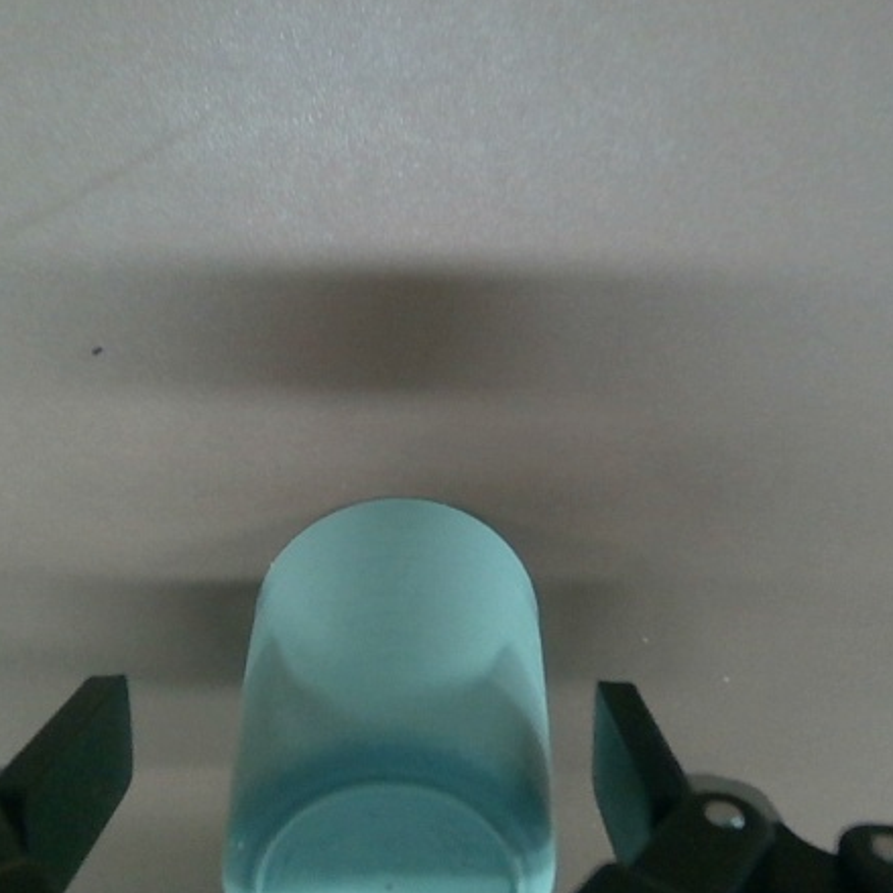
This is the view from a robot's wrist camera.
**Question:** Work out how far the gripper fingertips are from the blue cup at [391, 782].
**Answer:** 1.8in

